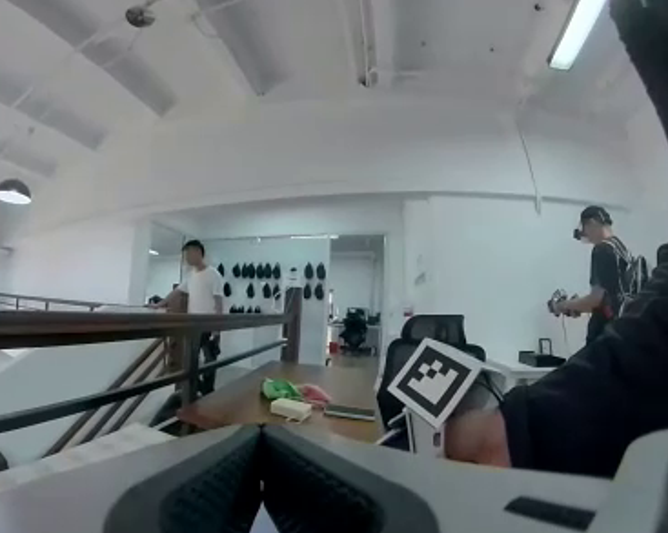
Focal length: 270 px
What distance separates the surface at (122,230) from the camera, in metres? Its depth is about 3.1 m.
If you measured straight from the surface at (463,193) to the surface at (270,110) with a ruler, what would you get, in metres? They're about 2.2 m apart.
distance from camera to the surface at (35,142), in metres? Close to 2.7 m.
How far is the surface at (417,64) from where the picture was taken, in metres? It's about 2.6 m away.
